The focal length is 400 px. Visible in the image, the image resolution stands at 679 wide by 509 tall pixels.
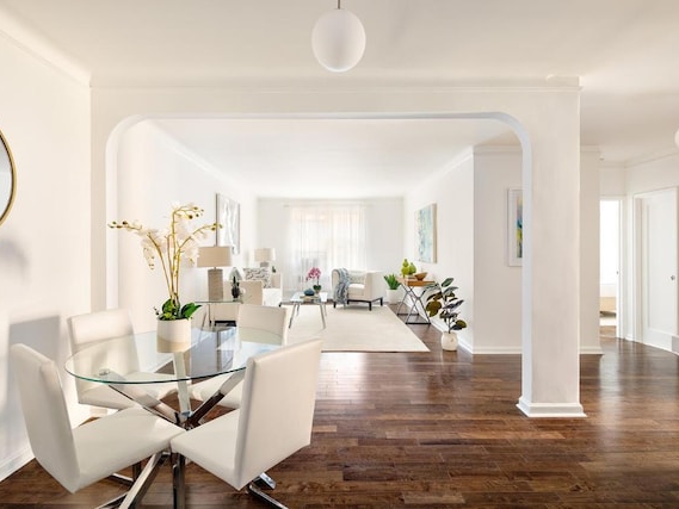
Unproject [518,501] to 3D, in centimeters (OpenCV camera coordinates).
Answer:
(91, 126, 203)

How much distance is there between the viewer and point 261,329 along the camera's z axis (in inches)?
107

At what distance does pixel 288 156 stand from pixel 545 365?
12.5 feet

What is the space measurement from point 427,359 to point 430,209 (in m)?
3.05

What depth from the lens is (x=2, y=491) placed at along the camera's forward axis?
2.06m

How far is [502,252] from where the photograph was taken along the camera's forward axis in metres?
4.86

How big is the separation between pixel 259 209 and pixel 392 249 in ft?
10.9

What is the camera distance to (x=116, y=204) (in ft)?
10.1

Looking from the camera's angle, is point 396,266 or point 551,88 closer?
point 551,88

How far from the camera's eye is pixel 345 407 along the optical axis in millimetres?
3174

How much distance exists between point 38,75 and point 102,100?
47 cm

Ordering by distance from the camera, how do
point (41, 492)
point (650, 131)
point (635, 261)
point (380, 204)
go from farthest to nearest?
point (380, 204)
point (635, 261)
point (650, 131)
point (41, 492)

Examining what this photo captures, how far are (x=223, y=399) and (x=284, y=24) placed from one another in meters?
2.14

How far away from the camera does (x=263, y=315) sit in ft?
9.09

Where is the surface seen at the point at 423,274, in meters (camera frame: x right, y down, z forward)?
(1.38, 0.34, 6.59)

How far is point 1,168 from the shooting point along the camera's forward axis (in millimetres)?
2119

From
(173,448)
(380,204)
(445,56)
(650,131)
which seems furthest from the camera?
(380,204)

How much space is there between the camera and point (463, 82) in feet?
9.67

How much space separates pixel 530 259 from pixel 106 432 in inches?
113

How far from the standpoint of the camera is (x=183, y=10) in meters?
2.09

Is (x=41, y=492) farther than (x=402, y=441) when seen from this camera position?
No

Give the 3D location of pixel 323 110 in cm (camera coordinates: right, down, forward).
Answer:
(-12, -107, 295)
